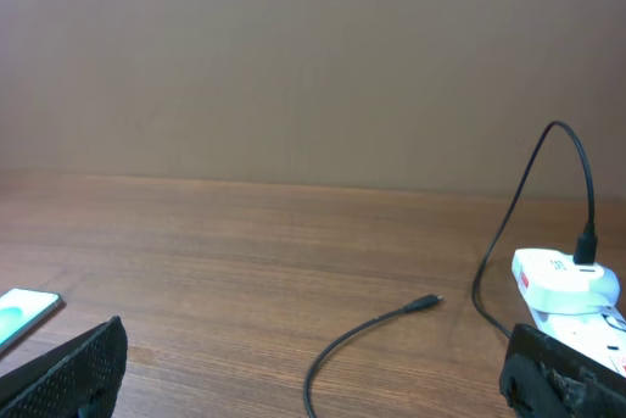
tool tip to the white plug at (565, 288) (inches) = 11.7
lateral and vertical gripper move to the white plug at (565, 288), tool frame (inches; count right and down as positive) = (7.8, 4.9)
